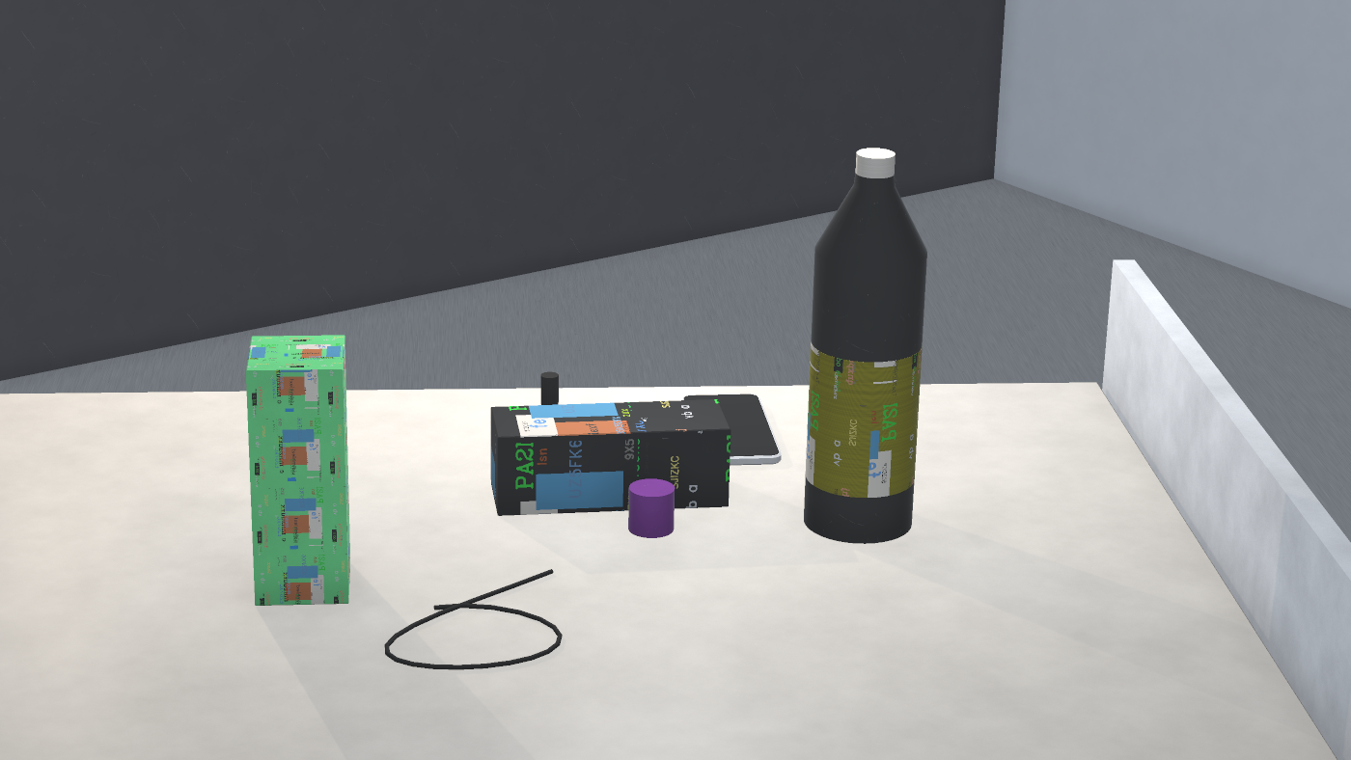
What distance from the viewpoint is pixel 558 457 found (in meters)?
2.162

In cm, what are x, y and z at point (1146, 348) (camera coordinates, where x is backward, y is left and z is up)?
(-234.2, -41.3, 2.7)

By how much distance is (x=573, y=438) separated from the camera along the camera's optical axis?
2.158 m

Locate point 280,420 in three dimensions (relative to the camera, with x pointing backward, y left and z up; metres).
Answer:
(-1.957, 0.289, -0.030)

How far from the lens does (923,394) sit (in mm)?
2447

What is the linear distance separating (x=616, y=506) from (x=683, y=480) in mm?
59

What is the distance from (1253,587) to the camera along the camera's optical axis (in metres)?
2.039

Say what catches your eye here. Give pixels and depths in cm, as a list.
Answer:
- bottle [866, 363]: 208.2 cm

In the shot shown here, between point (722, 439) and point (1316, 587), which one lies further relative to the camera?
point (722, 439)

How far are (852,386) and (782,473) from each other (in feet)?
0.653

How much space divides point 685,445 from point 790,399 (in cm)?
27.5

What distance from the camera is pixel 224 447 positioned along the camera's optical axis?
229.7 cm

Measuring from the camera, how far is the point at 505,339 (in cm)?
479.5

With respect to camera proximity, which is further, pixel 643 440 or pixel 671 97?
pixel 671 97

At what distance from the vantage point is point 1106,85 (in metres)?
5.469

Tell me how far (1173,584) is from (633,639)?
43.3 cm

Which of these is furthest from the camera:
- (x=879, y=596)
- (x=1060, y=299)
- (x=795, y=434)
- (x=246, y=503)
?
(x=1060, y=299)

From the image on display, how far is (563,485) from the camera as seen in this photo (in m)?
2.171
